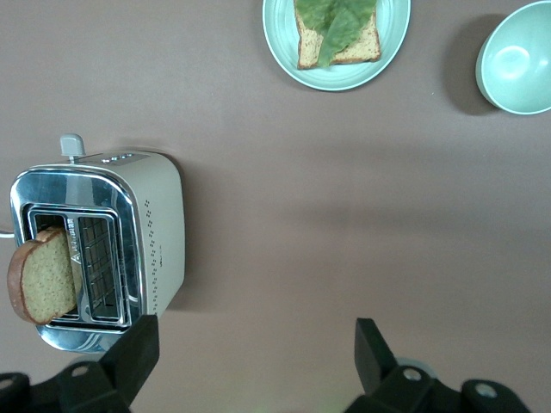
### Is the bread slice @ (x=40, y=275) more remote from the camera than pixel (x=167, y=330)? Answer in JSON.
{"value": false}

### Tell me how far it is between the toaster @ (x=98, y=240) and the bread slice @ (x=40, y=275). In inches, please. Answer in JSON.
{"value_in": 3}

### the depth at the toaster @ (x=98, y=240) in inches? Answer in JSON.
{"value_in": 16}

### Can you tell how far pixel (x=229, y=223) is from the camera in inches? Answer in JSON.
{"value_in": 22}

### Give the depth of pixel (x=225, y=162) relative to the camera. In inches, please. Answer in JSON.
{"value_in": 21}

